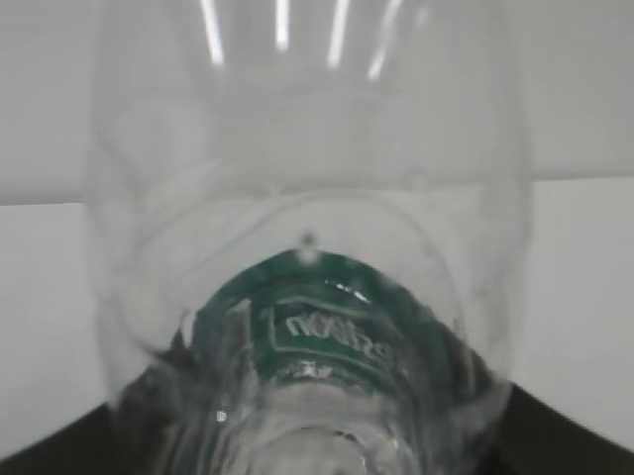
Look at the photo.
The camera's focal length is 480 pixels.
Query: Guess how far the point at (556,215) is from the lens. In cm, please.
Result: 40.1
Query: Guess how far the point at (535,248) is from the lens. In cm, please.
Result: 36.9
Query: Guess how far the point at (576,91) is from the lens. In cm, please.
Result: 42.4
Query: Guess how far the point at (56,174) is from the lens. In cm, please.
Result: 52.9
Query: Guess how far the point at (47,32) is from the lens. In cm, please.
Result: 44.4
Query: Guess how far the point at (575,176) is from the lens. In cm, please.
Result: 44.9
